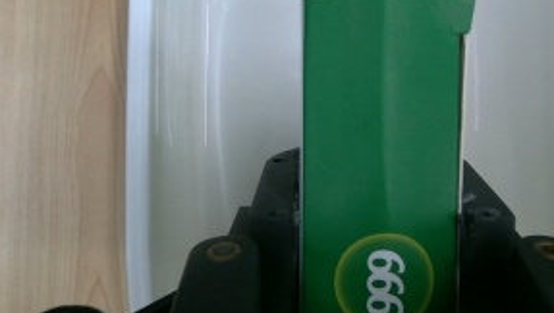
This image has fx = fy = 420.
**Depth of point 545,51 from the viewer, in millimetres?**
I'd estimate 178mm.

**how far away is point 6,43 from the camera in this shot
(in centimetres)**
Maybe 26.7cm.

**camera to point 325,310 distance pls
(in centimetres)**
Its depth is about 7.7cm.

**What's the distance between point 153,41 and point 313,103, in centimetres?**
I'd say 9.3cm.

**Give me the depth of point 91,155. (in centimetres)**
About 26.7cm.

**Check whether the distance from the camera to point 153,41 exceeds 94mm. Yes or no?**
yes

